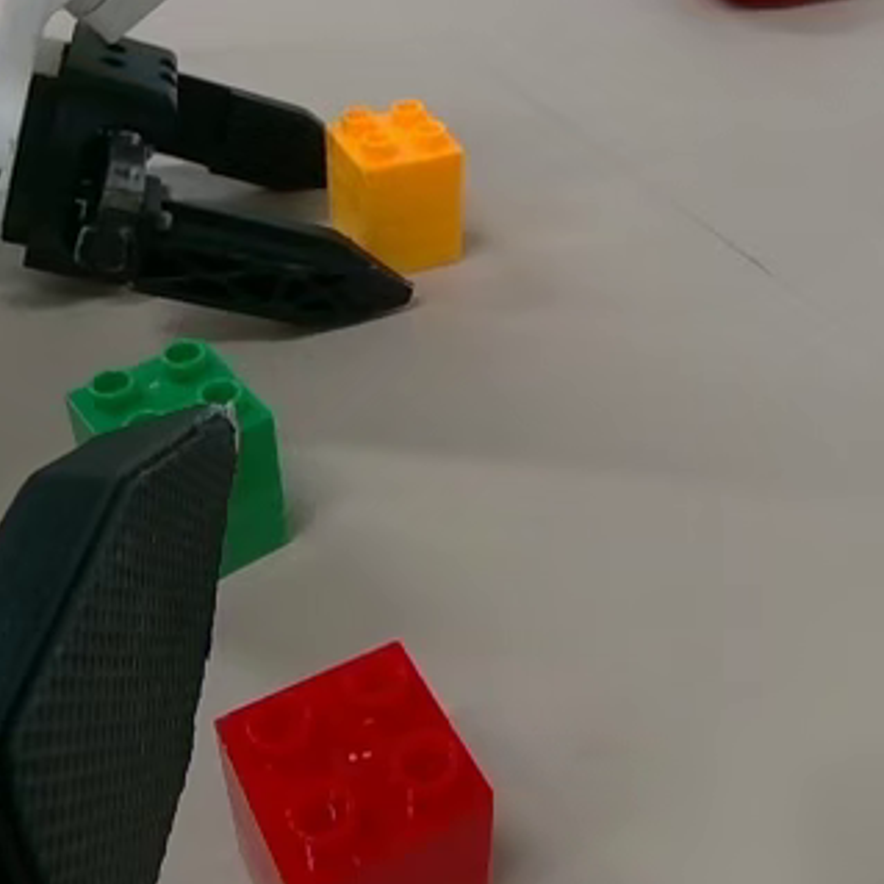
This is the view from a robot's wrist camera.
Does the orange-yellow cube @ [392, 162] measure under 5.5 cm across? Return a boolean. true
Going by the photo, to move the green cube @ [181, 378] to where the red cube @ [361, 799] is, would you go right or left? right
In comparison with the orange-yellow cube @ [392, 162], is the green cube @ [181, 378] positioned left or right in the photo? left
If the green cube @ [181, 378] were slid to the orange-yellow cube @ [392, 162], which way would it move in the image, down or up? up
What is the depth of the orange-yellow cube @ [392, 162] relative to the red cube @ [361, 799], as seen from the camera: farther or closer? farther
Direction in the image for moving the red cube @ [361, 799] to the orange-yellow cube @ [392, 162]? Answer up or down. up
